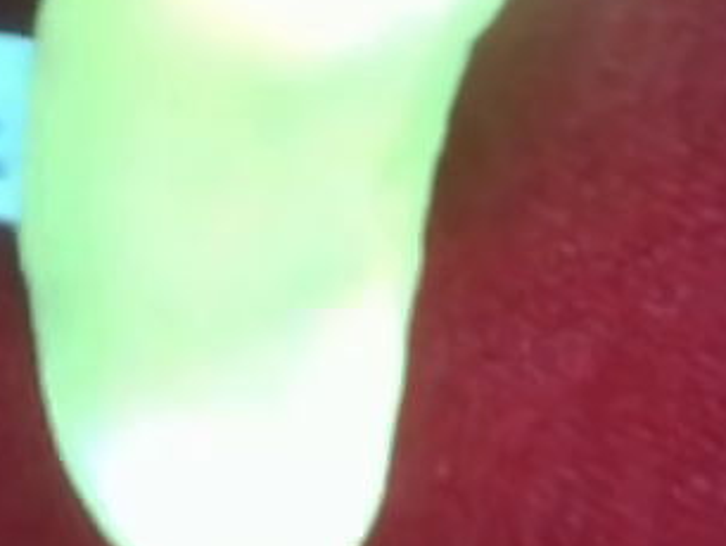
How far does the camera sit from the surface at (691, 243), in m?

0.183 m.

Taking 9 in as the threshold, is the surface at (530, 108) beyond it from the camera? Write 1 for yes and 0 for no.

0

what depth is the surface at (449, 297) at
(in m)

0.184 m.

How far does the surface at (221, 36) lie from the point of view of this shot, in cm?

15.1 cm.

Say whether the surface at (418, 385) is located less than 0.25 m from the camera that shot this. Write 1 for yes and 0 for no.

1

